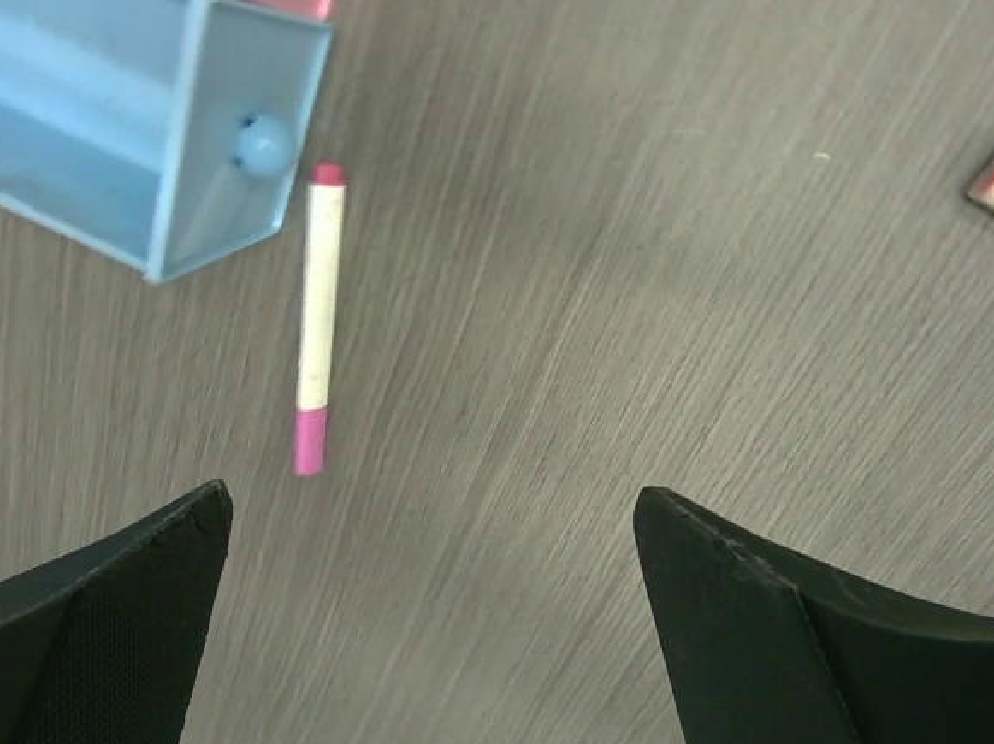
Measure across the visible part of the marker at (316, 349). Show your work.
Real size ≈ 12.2 cm
Endpoints: (309, 475), (328, 164)
Size in pixels = √((328 - 309)² + (475 - 164)²) = 312 px
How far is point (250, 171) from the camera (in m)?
0.202
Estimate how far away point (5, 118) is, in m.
0.243
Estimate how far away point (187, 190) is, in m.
0.179
